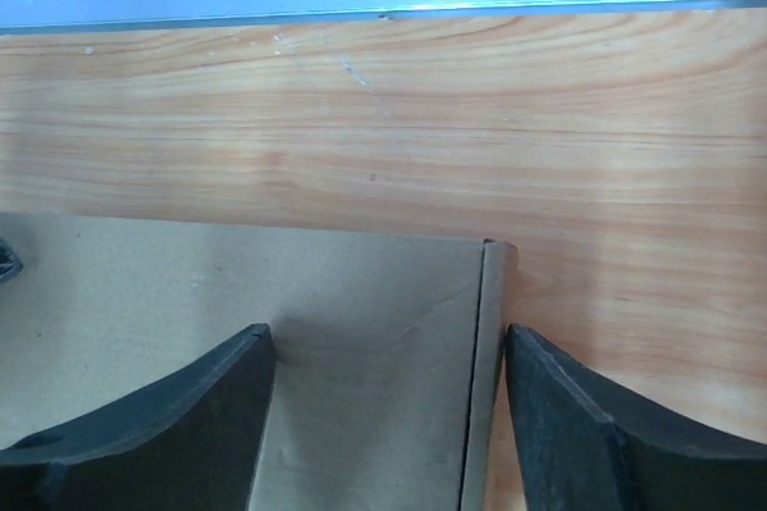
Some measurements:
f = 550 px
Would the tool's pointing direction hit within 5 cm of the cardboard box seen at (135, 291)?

No

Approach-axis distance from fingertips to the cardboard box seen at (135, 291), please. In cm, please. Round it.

2 cm in the pointing direction.

